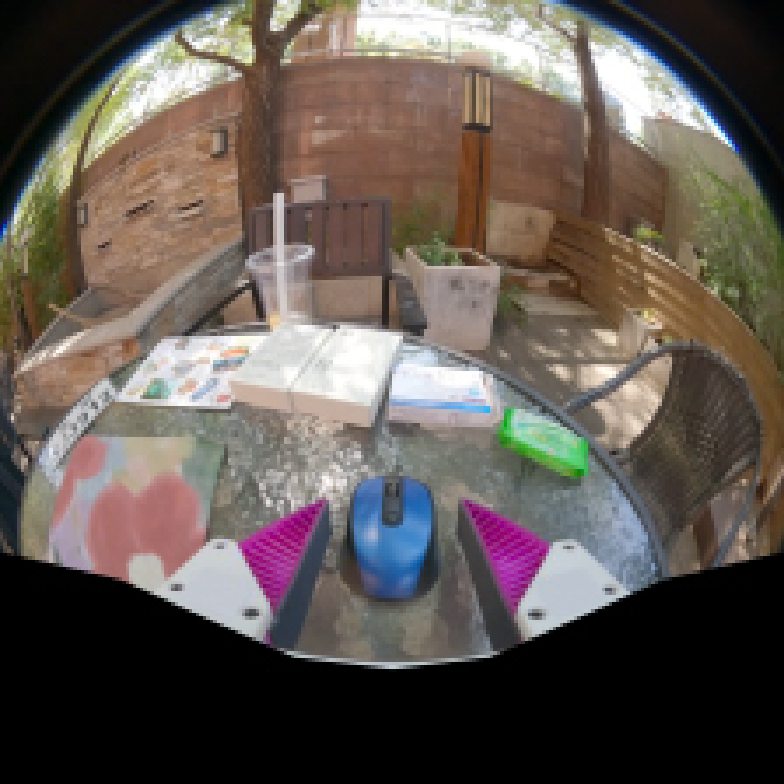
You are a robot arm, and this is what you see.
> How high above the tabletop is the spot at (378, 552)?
Measured up from the tabletop, the spot at (378, 552) is at 1.4 inches.
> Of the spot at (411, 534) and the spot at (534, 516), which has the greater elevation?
The one that's higher is the spot at (411, 534).
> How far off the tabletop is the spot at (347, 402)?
Measured up from the tabletop, the spot at (347, 402) is at 0.9 inches.
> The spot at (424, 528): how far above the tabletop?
Relative to the tabletop, the height of the spot at (424, 528) is 1.4 inches.
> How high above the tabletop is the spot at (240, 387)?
Relative to the tabletop, the height of the spot at (240, 387) is 0.8 inches.
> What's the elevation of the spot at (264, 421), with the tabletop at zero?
Measured up from the tabletop, the spot at (264, 421) is at 0.0 inches.
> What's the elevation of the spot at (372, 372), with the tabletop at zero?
Measured up from the tabletop, the spot at (372, 372) is at 0.9 inches.
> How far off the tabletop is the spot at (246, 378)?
Relative to the tabletop, the height of the spot at (246, 378) is 1.0 inches.
